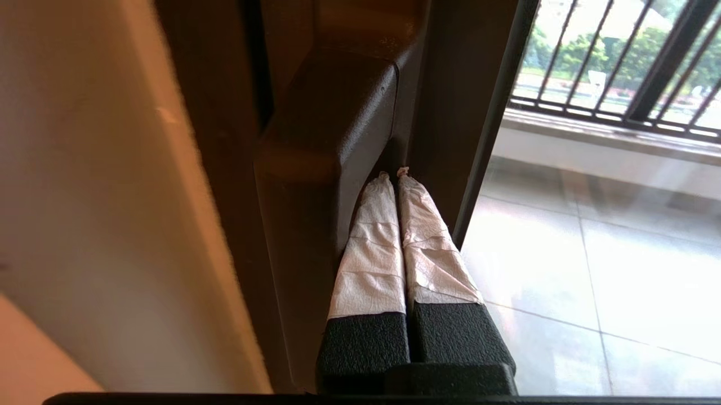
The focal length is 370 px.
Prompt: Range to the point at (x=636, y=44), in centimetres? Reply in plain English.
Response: I'd say 172 cm.

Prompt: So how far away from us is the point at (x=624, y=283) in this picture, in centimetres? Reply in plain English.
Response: About 149 cm.

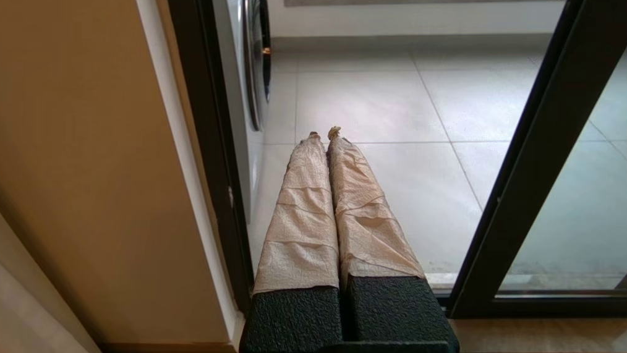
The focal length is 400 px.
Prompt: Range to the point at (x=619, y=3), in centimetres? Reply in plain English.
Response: I'd say 53 cm.

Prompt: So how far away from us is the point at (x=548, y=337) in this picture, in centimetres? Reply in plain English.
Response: About 101 cm.

